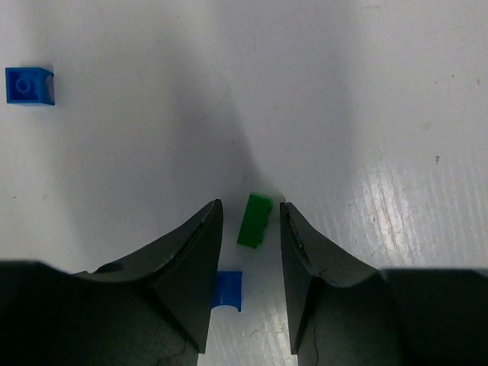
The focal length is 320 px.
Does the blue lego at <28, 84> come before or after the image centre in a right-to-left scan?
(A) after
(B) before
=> (A) after
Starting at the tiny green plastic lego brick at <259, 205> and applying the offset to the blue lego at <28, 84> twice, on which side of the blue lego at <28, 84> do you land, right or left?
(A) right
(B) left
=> (B) left
